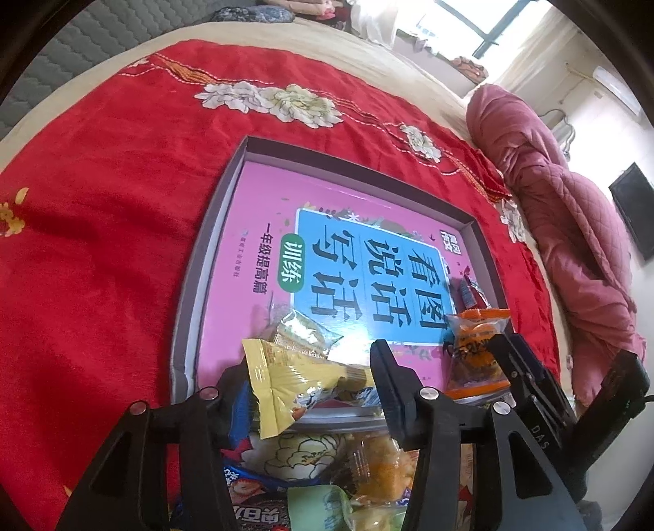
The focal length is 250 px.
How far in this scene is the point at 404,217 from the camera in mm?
270

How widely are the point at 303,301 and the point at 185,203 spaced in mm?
118

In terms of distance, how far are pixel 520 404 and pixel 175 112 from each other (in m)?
0.425

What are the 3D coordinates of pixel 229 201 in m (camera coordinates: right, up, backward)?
(-0.075, 0.064, -0.189)

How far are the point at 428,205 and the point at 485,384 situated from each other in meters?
0.209

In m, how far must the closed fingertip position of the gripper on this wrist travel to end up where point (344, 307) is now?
0.061

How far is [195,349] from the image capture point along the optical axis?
131mm

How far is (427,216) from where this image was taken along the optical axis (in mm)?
289

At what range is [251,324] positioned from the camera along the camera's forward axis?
0.155 meters

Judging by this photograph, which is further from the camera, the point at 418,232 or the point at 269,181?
the point at 418,232

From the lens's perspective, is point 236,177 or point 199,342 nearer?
point 199,342

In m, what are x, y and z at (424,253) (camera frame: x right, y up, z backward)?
(0.111, 0.028, -0.255)

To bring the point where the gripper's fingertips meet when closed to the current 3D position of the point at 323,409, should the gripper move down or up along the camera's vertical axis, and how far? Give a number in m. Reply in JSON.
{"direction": "down", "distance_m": 0.038}

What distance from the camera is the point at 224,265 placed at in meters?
0.165

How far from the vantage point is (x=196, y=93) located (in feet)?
0.776

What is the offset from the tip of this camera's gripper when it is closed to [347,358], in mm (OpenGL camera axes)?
(18, -20, -38)

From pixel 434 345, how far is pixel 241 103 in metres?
0.354

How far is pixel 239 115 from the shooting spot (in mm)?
244

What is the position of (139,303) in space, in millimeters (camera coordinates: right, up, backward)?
(-117, -15, -131)

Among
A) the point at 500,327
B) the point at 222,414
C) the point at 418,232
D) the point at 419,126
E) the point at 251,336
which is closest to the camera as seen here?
the point at 222,414

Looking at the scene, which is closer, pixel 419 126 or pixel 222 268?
pixel 222 268

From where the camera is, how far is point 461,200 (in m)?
0.351

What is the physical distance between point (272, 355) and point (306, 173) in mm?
191

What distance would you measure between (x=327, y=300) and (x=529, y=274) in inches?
18.39

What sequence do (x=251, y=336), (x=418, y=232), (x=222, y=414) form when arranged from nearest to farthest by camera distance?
(x=222, y=414) < (x=251, y=336) < (x=418, y=232)

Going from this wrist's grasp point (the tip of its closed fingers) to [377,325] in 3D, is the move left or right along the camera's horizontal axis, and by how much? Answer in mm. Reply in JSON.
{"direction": "right", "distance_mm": 43}

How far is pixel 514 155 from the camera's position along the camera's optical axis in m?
0.514
